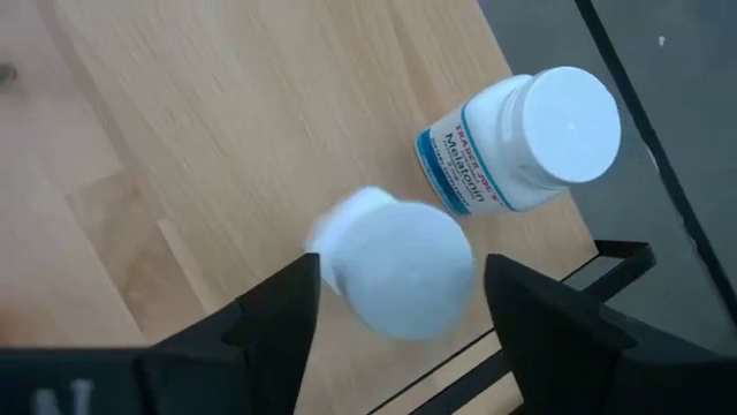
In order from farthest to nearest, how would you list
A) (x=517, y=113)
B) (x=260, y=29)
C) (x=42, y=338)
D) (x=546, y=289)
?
(x=42, y=338)
(x=260, y=29)
(x=517, y=113)
(x=546, y=289)

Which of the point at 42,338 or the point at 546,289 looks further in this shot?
the point at 42,338

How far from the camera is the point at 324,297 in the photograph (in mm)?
177

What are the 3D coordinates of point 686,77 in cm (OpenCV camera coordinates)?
(119.5, -49.2, 139.0)

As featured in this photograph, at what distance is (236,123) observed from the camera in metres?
0.17

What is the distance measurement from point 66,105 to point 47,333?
17.1cm

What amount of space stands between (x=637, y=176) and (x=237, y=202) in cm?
150.4

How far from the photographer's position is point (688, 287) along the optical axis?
4.312 feet

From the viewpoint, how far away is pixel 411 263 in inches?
3.79

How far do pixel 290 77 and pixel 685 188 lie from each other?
1.69 metres

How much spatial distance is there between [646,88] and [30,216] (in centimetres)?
170.8

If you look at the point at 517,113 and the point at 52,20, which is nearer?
the point at 517,113

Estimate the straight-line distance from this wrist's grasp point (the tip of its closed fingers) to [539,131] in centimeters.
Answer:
6.1

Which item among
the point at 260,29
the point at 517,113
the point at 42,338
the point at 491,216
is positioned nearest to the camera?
the point at 517,113

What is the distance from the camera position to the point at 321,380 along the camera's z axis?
17.6 cm

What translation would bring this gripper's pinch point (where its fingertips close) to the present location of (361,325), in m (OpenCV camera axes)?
(-0.013, 0.037, 0.073)

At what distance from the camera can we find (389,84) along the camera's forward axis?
0.632 feet

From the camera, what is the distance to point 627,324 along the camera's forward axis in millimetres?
66

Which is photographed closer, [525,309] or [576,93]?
[525,309]

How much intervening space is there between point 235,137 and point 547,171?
131 millimetres

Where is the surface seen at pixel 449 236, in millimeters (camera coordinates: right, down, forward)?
(22, 7, 98)

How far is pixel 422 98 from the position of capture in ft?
0.65

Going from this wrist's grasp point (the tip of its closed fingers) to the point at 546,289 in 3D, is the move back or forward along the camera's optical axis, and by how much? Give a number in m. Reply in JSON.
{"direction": "back", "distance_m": 0.029}

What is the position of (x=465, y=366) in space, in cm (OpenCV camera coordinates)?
(5.3, 8.3, 19.9)

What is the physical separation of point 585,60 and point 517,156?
148.3 cm

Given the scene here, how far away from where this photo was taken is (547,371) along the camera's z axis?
0.07 meters

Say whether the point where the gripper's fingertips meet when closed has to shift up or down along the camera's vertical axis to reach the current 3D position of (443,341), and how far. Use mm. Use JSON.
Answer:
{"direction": "down", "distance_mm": 50}
